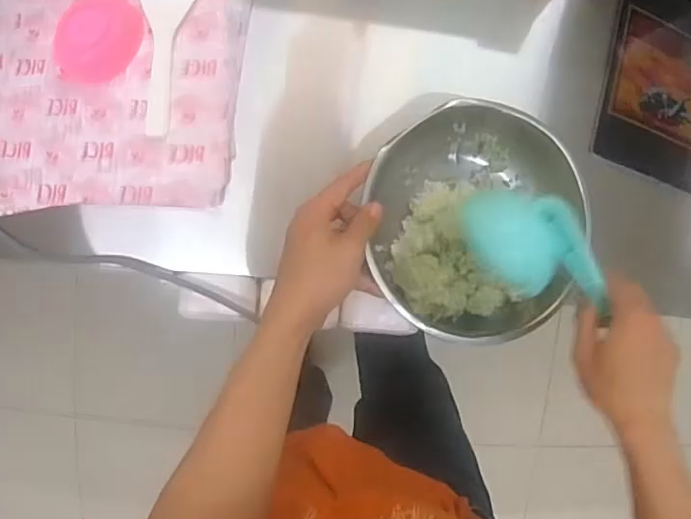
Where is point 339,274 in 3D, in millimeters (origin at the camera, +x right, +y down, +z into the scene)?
(-4, 11, 446)

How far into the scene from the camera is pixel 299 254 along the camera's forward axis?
440 millimetres

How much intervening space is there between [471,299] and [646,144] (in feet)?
1.944

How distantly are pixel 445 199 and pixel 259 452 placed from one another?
0.931 feet

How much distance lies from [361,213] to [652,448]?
0.289 m

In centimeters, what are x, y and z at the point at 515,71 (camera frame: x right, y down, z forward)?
(36.1, -42.4, 122.4)

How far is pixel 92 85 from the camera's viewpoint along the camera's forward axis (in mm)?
524

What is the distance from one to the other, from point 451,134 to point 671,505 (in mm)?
391

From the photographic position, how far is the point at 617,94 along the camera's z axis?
592 millimetres

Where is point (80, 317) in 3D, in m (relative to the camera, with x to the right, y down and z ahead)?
(-0.640, 0.119, 1.311)

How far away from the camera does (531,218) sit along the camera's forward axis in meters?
0.439

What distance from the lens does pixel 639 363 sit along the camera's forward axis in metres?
0.376

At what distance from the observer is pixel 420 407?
31.19 inches

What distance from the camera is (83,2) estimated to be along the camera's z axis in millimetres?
485

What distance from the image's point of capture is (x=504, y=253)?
1.455 ft

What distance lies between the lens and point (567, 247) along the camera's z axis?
0.437 meters
